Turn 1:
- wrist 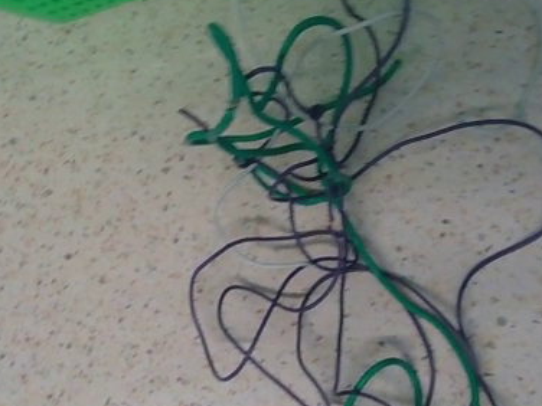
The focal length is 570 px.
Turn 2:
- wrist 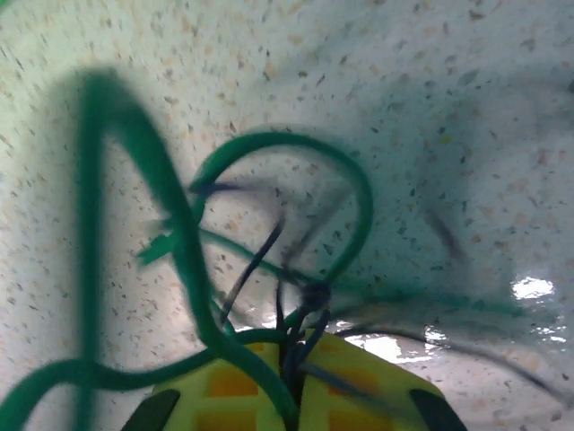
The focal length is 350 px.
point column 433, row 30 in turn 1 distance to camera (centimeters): 24.5
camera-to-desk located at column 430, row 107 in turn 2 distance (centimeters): 8.2
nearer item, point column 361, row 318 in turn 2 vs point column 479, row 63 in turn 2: point column 479, row 63 in turn 2
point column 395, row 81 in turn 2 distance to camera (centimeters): 8.3
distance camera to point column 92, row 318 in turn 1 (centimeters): 27.6
